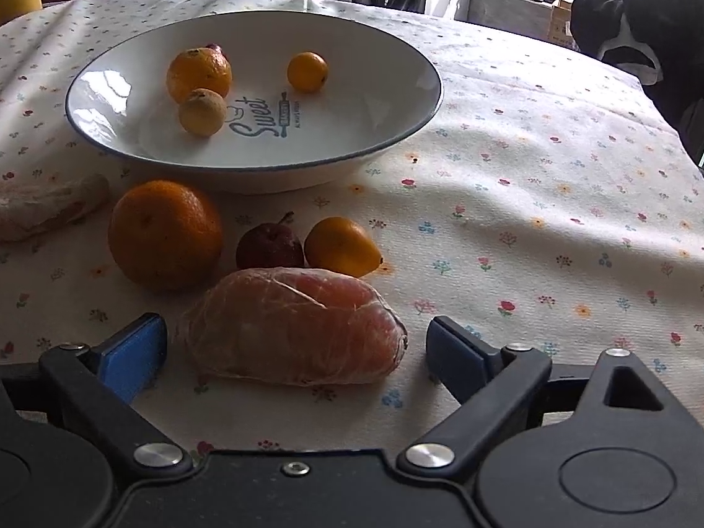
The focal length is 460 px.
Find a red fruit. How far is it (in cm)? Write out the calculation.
Position in the image: (268, 246)
Edges: (237, 246), (301, 244)
Span in the image = √((301 − 237)² + (246 − 244)²) = 64 px
Actual span ≈ 2.4 cm
Distance = focal length × actual span ÷ span in the image = 460 × 2.4 ÷ 64 = 17.2 cm
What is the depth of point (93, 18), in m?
0.46
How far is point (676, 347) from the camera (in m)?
0.14
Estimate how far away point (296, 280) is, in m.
0.15
